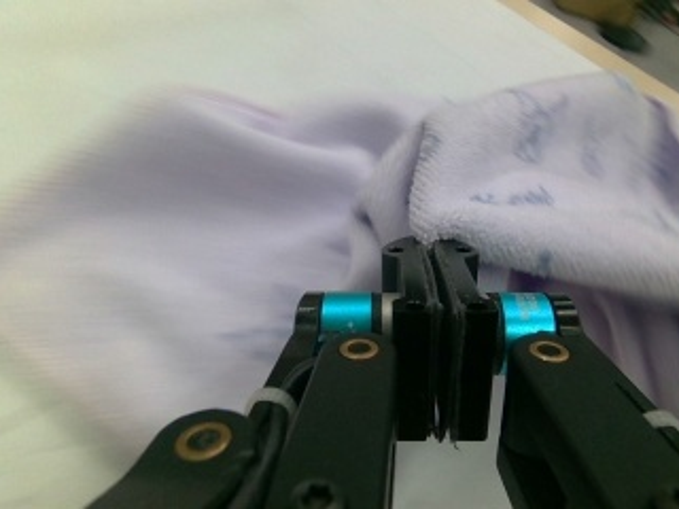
Is point (162,194) in excess of 0.4 m from the lens? Answer yes or no. -> no
How far off is point (96,56) from whoever took this picture? -> approximately 0.218 m
How far is it from point (391,198) over to point (153,79)? -> approximately 0.130 m
Looking at this photo, is point (550,444) farther from the camera than point (391,198)? Answer yes or no. -> no
What's the z-distance of point (612,327) from the camera? -> approximately 0.160 m
